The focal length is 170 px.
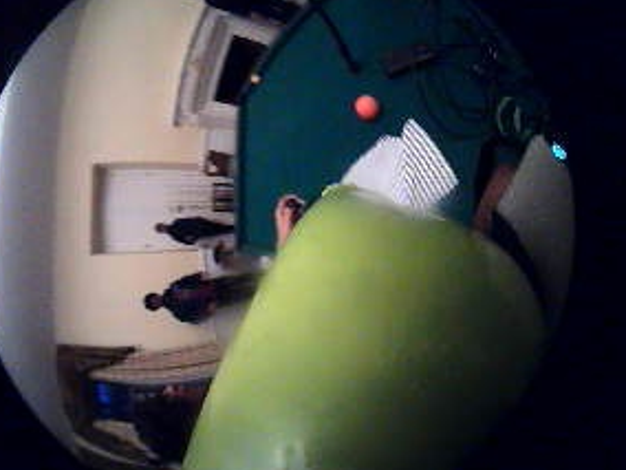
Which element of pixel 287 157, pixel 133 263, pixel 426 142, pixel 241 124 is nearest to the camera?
pixel 426 142

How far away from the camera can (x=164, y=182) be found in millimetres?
2281

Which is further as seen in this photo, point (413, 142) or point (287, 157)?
point (287, 157)

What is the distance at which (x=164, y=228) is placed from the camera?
6.573 ft

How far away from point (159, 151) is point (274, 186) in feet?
9.88

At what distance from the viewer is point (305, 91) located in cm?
54.4

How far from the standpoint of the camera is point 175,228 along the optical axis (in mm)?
2061

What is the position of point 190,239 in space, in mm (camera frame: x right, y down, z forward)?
(-1884, 88, 2227)

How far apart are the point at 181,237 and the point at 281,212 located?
246.7 cm

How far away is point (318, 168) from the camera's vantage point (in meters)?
0.54

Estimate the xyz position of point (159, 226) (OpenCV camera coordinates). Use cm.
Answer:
(-235.1, -11.5, 197.8)

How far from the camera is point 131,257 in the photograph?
173.9cm

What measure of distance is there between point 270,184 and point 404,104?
650mm

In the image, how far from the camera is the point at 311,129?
1.784ft

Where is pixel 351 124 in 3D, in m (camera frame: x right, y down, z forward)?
(0.118, -0.304, 0.422)

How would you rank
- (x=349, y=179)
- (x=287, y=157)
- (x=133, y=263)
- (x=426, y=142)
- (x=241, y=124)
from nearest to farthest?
(x=426, y=142), (x=349, y=179), (x=287, y=157), (x=241, y=124), (x=133, y=263)

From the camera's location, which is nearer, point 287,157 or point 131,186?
point 287,157

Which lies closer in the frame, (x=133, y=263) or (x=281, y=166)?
(x=281, y=166)

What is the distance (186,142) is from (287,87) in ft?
9.39

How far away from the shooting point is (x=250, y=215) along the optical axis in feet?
3.28

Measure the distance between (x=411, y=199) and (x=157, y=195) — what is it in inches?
139.28

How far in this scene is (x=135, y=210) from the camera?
190.9 cm

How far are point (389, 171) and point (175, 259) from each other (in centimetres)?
314.8
